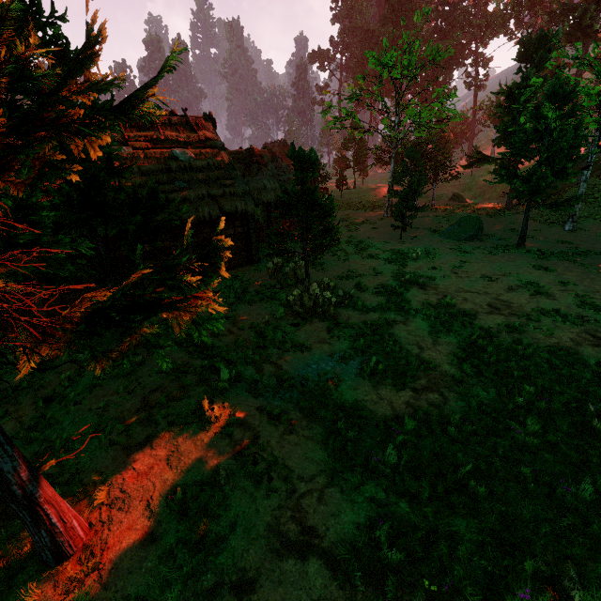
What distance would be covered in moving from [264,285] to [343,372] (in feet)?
25.8

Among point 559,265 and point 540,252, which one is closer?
point 559,265

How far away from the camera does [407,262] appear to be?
17672 mm

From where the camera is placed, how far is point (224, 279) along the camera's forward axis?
51.3 ft

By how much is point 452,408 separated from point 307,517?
4.51 metres

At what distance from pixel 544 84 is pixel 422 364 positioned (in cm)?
2868

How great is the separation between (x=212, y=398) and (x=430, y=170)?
28369 millimetres

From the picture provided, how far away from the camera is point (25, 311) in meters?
11.9

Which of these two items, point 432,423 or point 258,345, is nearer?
point 432,423

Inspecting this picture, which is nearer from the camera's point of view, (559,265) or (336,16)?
(559,265)

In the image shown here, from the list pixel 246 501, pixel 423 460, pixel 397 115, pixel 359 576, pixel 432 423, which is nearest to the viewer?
pixel 359 576

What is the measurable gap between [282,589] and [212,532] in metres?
1.22

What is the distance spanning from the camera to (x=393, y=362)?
29.3 feet

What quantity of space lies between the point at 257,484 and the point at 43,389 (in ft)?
23.5

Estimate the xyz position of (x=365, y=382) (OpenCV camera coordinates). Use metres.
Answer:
(1.77, 2.23, 8.14)

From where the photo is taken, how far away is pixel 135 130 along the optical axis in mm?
14891

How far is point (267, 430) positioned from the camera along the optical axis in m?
6.00

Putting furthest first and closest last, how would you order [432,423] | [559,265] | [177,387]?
[559,265] > [177,387] > [432,423]

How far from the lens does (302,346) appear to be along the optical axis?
10023 millimetres

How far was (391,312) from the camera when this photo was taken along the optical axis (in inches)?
469

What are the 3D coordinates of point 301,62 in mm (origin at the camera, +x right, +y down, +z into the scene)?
(351, -59266, 74812)

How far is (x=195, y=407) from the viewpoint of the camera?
627cm

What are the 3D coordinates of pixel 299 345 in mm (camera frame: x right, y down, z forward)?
(-47, 1484, 10000)
